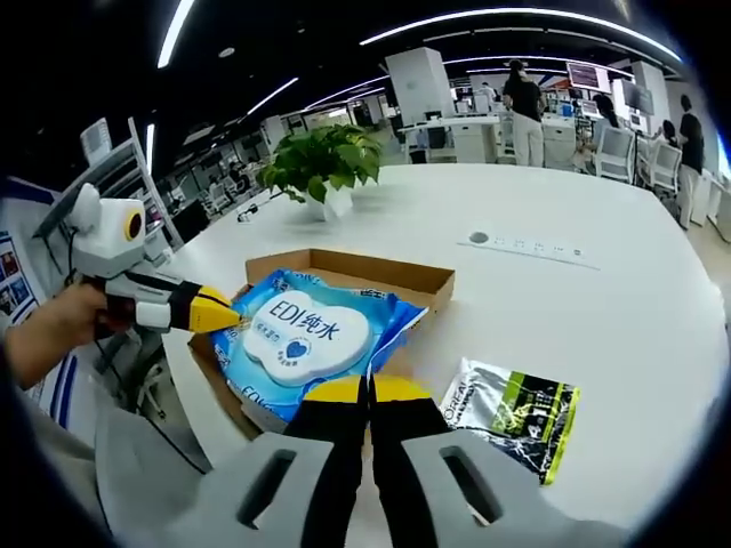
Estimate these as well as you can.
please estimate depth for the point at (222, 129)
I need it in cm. roughly 490.9 centimeters
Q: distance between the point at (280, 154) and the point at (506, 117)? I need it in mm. roughly 2657 millimeters
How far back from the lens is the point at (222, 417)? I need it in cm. roughly 26.6 centimeters
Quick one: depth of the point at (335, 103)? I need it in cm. roughly 534.5 centimeters
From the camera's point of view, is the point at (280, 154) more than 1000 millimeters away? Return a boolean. false
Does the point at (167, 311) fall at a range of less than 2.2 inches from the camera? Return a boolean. false
